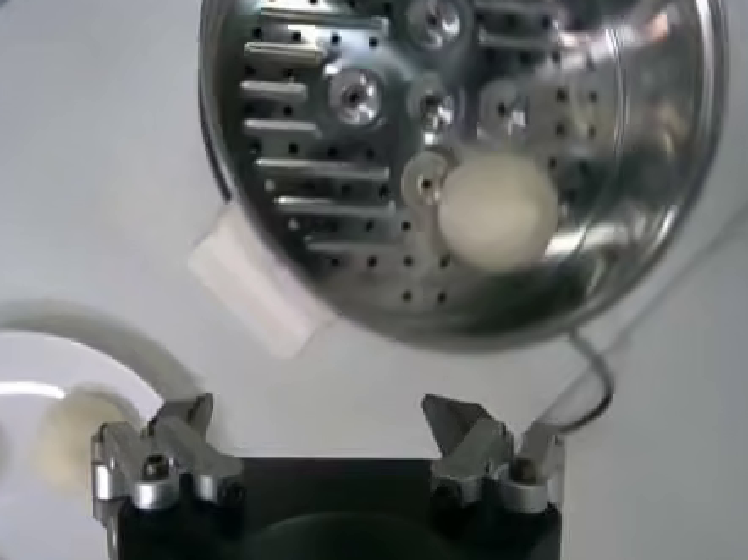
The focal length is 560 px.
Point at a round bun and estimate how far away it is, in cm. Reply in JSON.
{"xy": [500, 197], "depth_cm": 32.6}
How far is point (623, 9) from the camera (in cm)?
35.8
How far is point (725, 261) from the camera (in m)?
0.561
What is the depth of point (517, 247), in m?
0.337
